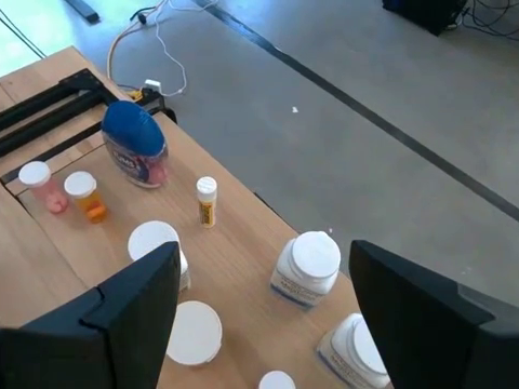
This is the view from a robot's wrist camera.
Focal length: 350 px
**Question:** Along the approach axis only, how far from the fingertips to the pinkish bottle at (41,186) (cm)?
**Answer:** Looks like 21.3 cm.

**Question:** is the blue-lidded jar left of the jaws
(yes/no)
**Answer:** Yes

**Question:** Looking at the gripper, is the orange bottle at (84,197) off to its left or its right?
**Answer:** My answer: left.

**Question:** What advance is still needed to bring the fingertips level with the thin yellow vial (cm)?
**Answer:** About 20.2 cm along the axis.

**Question:** hand lined up w/ the thin yellow vial to within 4 cm? (yes/no)
**Answer:** No

**Question:** How far forward until the jaws are level with the orange bottle at (84,197) (cm)?
**Answer:** 20.8 cm or so.

